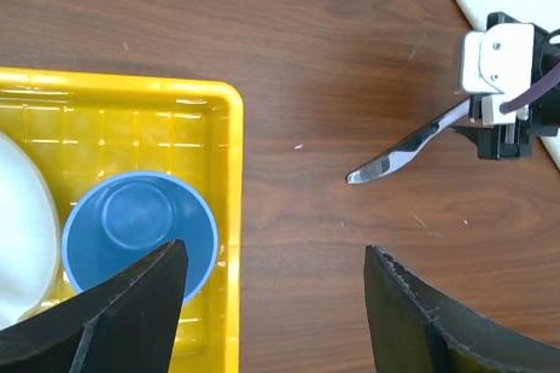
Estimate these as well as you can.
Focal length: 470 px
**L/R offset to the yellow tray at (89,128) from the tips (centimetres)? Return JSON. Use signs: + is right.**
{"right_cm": -15.9}

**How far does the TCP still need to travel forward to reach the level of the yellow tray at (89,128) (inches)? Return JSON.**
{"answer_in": 7.9}

